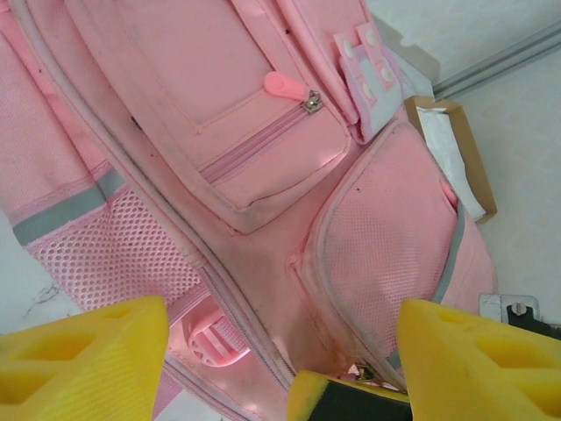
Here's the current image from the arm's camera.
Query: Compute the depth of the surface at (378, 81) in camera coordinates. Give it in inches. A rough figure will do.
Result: roughly 11 inches
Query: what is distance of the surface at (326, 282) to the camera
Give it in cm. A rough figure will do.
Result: roughly 17 centimetres
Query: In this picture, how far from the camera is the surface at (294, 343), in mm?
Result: roughly 166 millimetres
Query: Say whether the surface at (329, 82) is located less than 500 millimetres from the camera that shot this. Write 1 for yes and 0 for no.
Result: 1
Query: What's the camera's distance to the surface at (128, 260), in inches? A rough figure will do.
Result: roughly 6 inches
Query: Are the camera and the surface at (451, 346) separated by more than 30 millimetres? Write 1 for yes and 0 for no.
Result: 1
